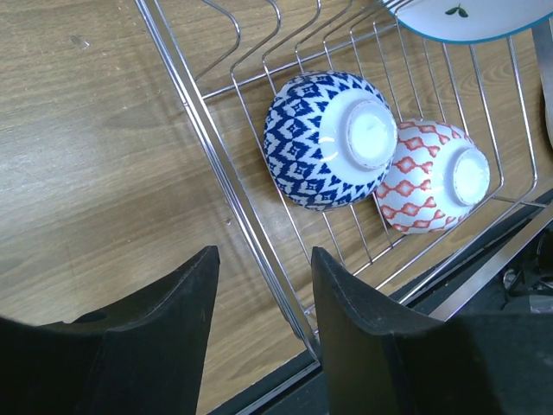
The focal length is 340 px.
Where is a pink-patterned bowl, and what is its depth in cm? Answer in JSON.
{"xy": [436, 181], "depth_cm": 28.6}
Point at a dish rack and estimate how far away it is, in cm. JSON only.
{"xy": [364, 26], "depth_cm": 33.2}
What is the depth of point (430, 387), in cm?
4.2
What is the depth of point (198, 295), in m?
0.111
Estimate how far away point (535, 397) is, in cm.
2.9
